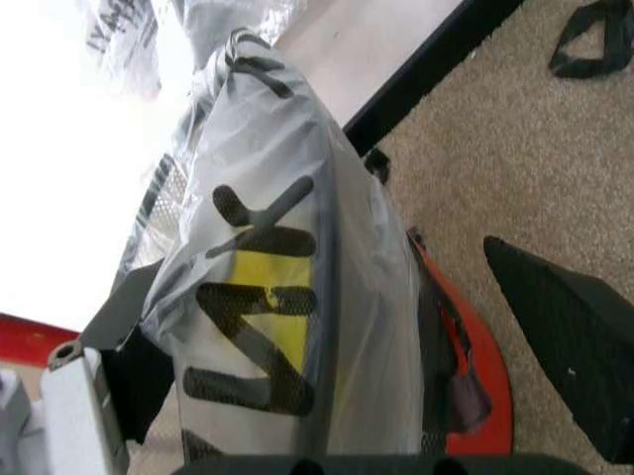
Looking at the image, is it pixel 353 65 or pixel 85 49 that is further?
pixel 353 65

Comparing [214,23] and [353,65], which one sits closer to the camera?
[214,23]

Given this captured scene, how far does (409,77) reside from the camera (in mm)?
402

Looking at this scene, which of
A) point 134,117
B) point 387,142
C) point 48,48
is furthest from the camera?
point 387,142

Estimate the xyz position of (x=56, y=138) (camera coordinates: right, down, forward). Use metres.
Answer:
(-0.338, -0.102, 0.418)

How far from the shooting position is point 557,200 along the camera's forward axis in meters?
0.285

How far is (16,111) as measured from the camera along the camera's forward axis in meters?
0.390

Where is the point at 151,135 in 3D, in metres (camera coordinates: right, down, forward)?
(-0.185, -0.091, 0.364)

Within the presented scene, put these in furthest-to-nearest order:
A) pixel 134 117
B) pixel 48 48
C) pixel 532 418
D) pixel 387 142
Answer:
pixel 387 142 > pixel 134 117 > pixel 48 48 > pixel 532 418

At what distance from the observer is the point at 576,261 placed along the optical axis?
0.861 ft

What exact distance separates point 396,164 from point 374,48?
0.375 feet

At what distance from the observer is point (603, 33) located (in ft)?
0.952

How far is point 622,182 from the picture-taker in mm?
255

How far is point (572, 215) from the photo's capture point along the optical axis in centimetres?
27.4

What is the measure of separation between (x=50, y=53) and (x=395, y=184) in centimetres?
38.7

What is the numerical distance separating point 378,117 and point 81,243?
526 mm

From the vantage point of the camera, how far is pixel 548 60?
32.0 centimetres

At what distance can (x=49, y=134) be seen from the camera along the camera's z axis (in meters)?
0.414

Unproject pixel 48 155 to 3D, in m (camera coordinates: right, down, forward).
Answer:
(-0.364, -0.088, 0.435)

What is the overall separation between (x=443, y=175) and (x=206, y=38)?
278 mm

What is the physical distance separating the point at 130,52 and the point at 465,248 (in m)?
0.366

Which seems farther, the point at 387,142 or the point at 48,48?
the point at 387,142

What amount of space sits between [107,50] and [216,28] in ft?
0.361
